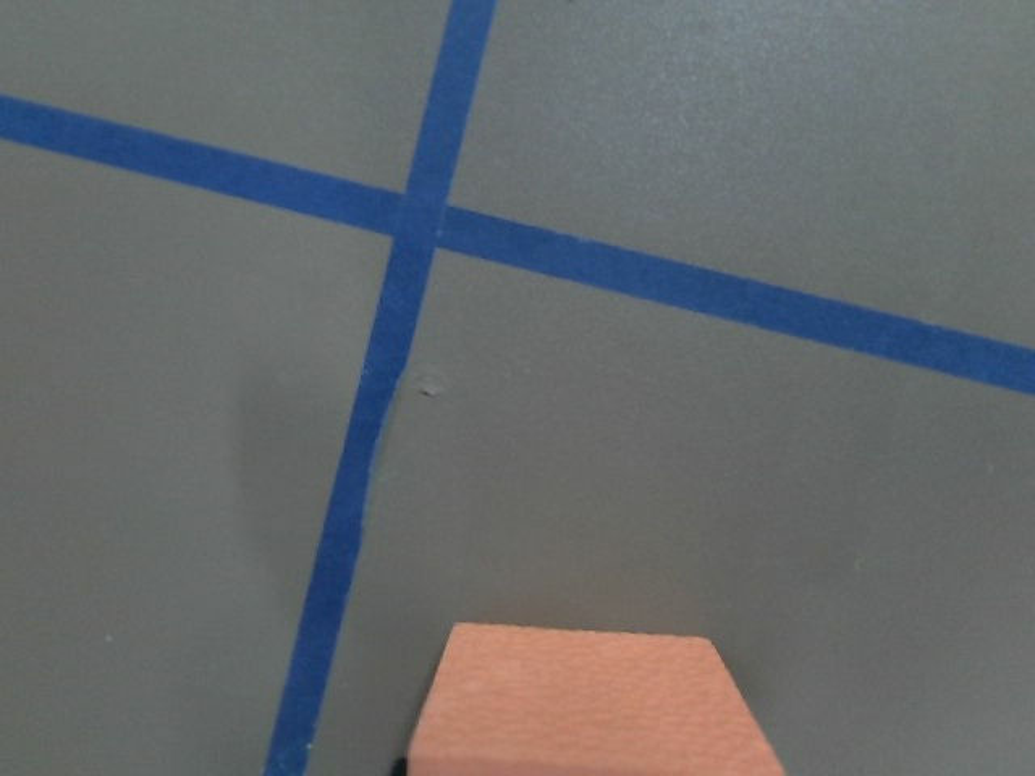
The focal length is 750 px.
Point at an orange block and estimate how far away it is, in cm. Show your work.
Position in the image: (526, 702)
Opposite edges: (427, 700), (741, 700)
Apparent span = 741 − 427 = 314 px
True span ≈ 6.0 cm
Depth = focal length × true span ÷ apparent span = 750 × 6.0 ÷ 314 = 14.3 cm
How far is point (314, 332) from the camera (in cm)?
17.5
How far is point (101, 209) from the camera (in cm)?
17.5
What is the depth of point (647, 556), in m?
0.176
